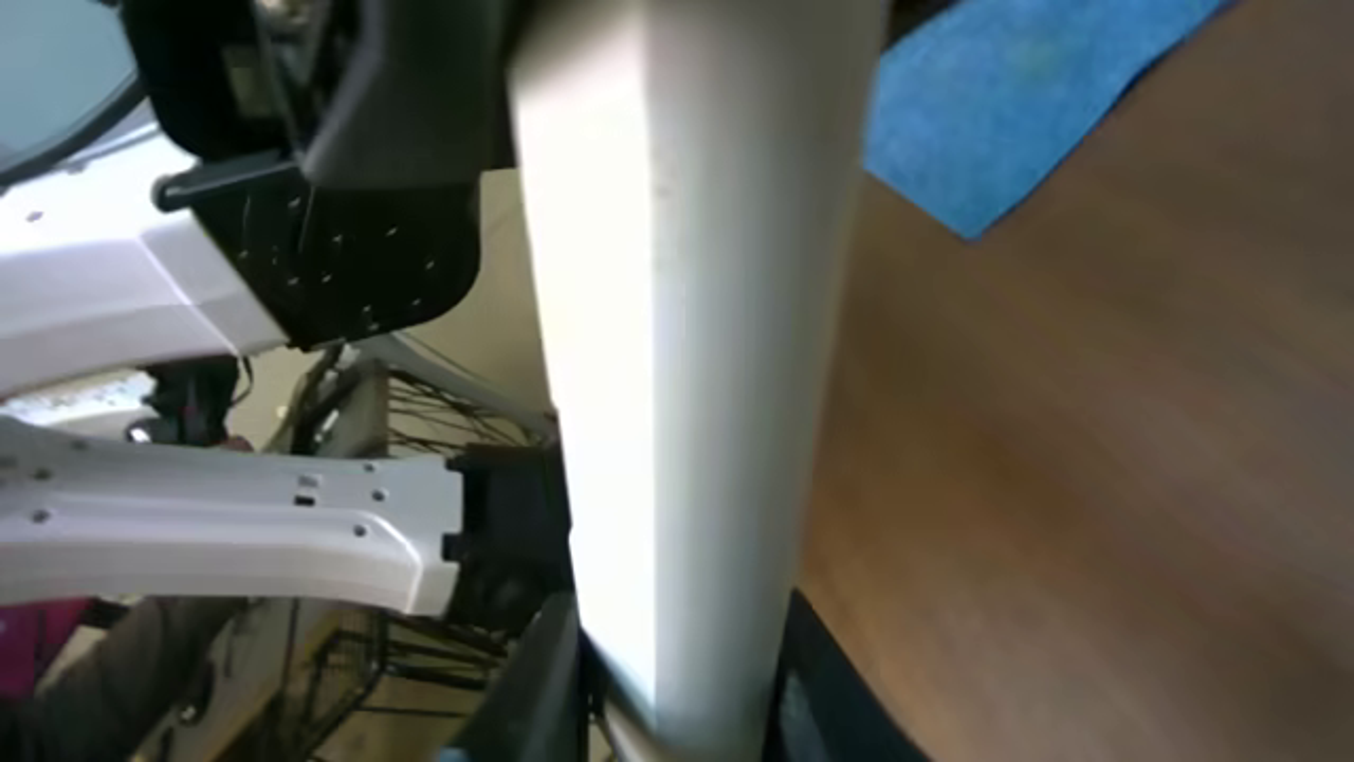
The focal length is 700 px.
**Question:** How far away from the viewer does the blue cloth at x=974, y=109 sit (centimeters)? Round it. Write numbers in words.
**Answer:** forty-four centimetres

